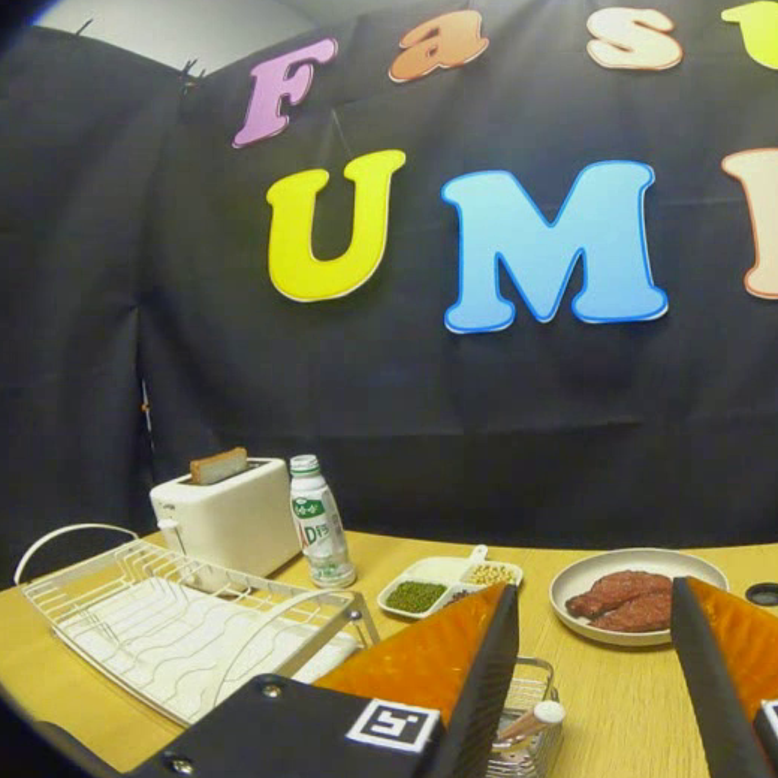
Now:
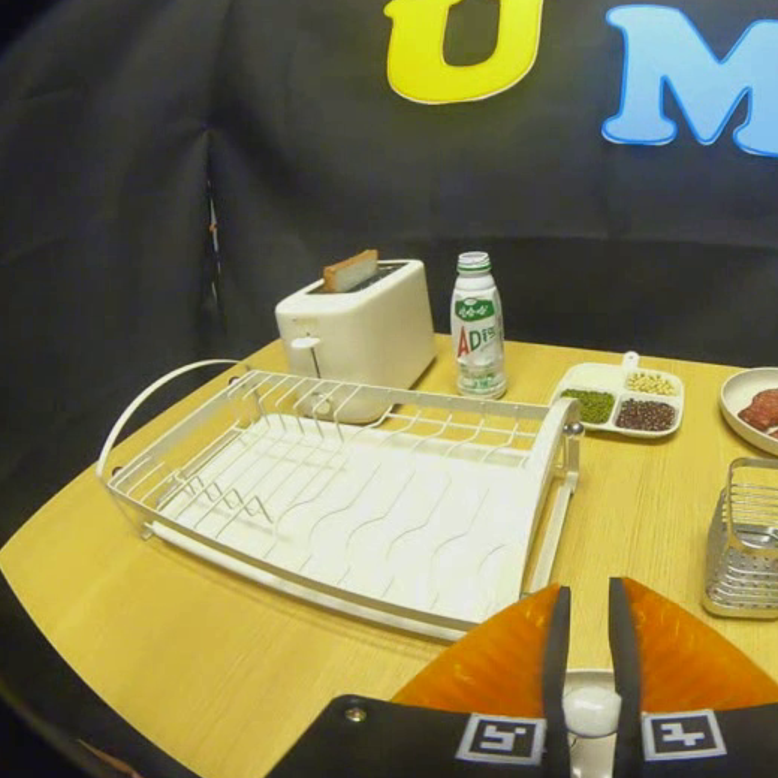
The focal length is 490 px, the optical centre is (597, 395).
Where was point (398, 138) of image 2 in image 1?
[282, 335]
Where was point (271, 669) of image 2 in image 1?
[124, 749]
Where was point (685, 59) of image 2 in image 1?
[517, 228]
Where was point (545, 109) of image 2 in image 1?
[398, 300]
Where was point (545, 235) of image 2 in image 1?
[407, 433]
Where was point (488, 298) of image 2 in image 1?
[318, 498]
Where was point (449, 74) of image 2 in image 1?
[316, 269]
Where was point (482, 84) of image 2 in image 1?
[343, 279]
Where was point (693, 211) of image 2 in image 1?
[540, 392]
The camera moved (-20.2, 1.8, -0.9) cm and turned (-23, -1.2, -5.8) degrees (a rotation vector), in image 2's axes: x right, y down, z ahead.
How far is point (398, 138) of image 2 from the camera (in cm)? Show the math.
Same point in image 1: (282, 335)
Lens distortion: too large to triangulate
Depth by eye ≈ 65.4 cm
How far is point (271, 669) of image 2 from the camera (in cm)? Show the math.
Same point in image 1: (124, 749)
Lens distortion: too large to triangulate
Depth by eye ≈ 23.2 cm
